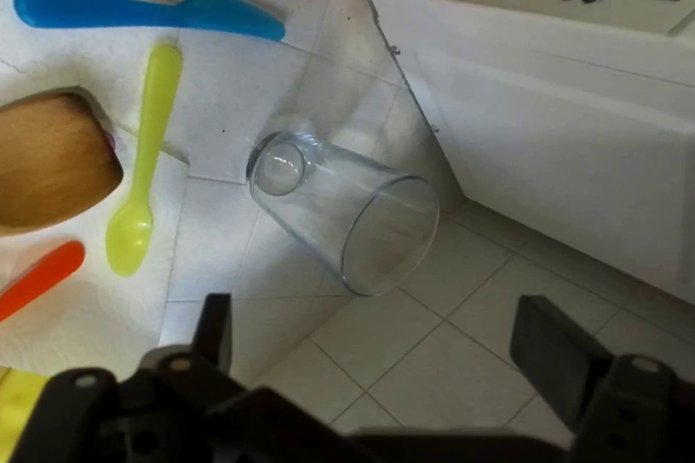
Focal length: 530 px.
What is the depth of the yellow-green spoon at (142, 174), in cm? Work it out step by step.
True span ≈ 15.7 cm
Opposite edges: (118, 274), (175, 47)
Apparent span = sqrt((175 - 118)^2 + (274 - 47)^2) = 234 px
Depth = focal length * true span / apparent span = 530 * 15.7 / 234 = 35.6 cm
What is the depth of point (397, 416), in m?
0.475
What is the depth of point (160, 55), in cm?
32.5
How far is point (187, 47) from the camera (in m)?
0.337
